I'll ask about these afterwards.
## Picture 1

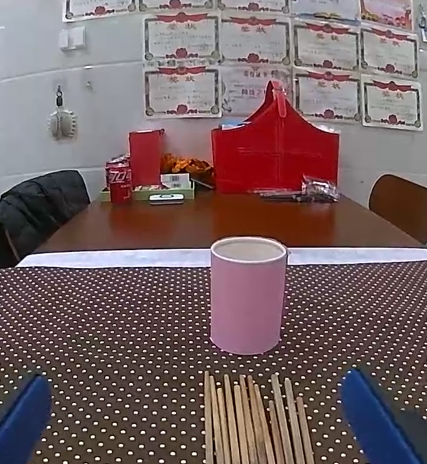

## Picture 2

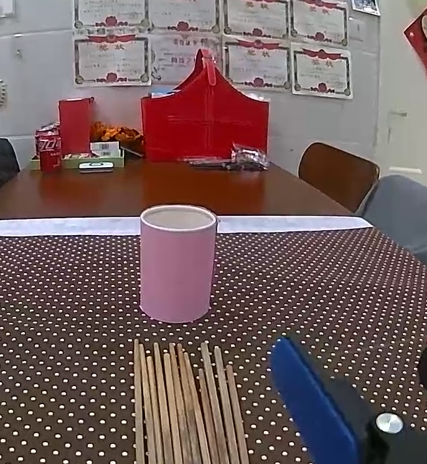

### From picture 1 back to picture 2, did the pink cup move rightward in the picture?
no

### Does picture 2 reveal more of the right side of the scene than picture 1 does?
yes

